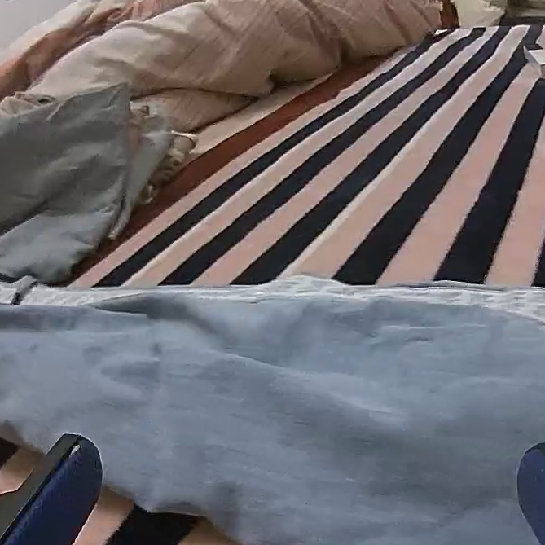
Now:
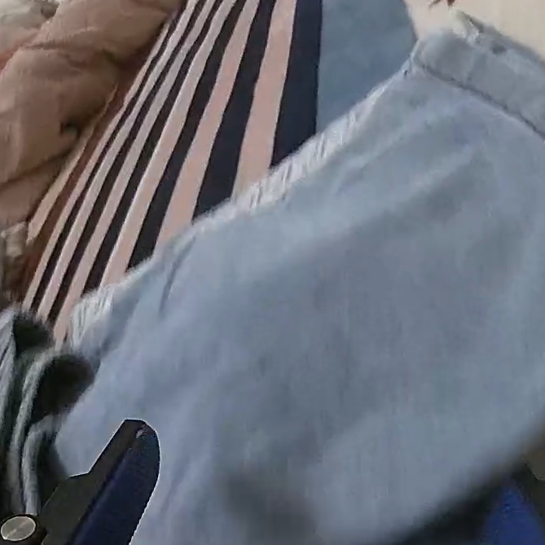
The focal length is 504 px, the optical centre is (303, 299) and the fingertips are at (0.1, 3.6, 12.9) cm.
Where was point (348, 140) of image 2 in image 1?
out of view
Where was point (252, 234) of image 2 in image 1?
[535, 341]
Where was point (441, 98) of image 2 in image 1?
out of view
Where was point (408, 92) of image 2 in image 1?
out of view
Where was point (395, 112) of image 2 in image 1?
out of view
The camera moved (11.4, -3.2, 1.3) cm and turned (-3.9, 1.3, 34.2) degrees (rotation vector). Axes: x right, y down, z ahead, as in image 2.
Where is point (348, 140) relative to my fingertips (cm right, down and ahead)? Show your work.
In image 1: out of view, so can't triangulate
Depth ~ 17.2 cm
Right of the camera ~ 1.6 cm
Down from the camera ~ -5.6 cm
Offset = (right, down, depth) - fingertips = (1.6, -5.6, 17.2) - (0.1, 3.6, 12.9) = (1.5, -9.2, 4.3) cm
Between the fingers? no
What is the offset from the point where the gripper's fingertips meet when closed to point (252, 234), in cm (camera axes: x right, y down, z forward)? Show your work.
In image 1: (535, 341)
Lens distortion: too large to triangulate
Depth ~ 17.6 cm
Right of the camera = (x - centre x) * depth / focal length = (252 - 303) * 17.6 / 504 = -1.8 cm
Down from the camera = (y - centre y) * depth / focal length = (234 - 299) * 17.6 / 504 = -2.3 cm
Offset = (right, down, depth) - fingertips = (-1.8, -2.3, 17.6) - (0.1, 3.6, 12.9) = (-1.9, -5.9, 4.7) cm
Between the fingers? no
